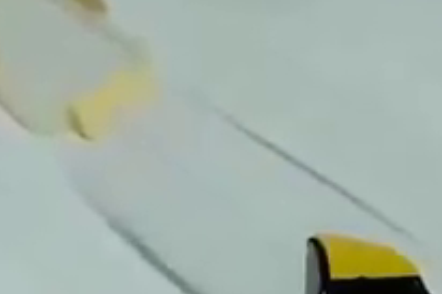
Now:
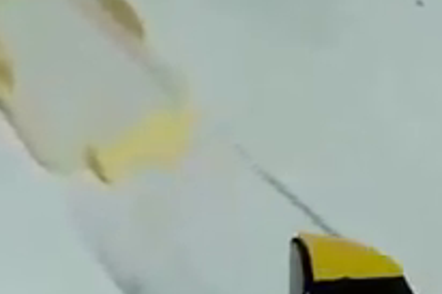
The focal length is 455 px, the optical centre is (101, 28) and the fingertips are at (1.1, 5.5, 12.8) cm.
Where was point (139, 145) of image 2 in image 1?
[114, 106]
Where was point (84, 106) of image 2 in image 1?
[61, 78]
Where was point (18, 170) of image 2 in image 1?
[5, 139]
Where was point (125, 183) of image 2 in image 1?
[106, 139]
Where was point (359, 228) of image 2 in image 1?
[331, 163]
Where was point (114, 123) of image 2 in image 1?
[90, 90]
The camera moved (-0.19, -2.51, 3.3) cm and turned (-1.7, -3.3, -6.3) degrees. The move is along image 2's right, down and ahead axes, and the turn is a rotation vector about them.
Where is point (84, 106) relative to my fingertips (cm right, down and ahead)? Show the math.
In image 1: (61, 78)
Lens distortion: small
Without the rotation = (61, 78) rotated by (1.7, 3.3, 6.3) degrees = (83, 61)
Shift in y = 61 − 106 = -45 px
Pixels from centre = 61 − 28 = 33 px
Depth = (focal length × move down − pixels from centre × move ahead) ÷ shift = (455 × (-2.51) − 33 × 3.3) ÷ (-45) = (-1142.05 − 108.9) ÷ (-45) = -1250.95 ÷ (-45) = 27.8 cm
Right of the camera = (x − centre x) × depth ÷ focal length = (84 − 101) × 27.8 ÷ 455 = -1.0 cm
Down from the camera = (y − centre y) × depth ÷ focal length = (106 − 28) × 27.8 ÷ 455 = 4.8 cm
Offset = (right, down, depth) − fingertips = (-1.0, 4.8, 27.8) − (1.1, 5.5, 12.8) = (-2.1, -0.7, 15.0) cm
Between the fingers? no
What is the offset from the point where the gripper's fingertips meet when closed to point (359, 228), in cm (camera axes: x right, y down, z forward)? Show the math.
In image 1: (331, 163)
Lens distortion: too large to triangulate
Depth by eye ≈ 21.5 cm
Right of the camera ≈ 15.0 cm
Down from the camera ≈ 11.6 cm
Offset = (right, down, depth) − fingertips = (15.0, 11.6, 21.5) − (1.1, 5.5, 12.8) = (13.9, 6.1, 8.7) cm
Between the fingers? no
